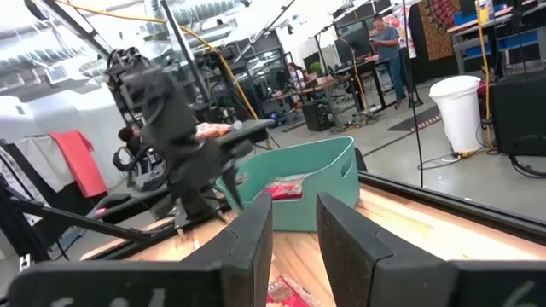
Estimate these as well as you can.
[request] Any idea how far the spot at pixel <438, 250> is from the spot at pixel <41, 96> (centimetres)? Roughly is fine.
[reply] approx. 521 centimetres
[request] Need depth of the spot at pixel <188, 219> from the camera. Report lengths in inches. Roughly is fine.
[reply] approx. 28 inches
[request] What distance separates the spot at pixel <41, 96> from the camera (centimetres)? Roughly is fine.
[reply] approx. 401 centimetres
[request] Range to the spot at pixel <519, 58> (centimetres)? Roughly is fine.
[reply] approx. 256 centimetres
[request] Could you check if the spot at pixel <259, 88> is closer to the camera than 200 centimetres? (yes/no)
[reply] no
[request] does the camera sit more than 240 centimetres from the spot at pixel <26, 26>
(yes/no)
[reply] yes
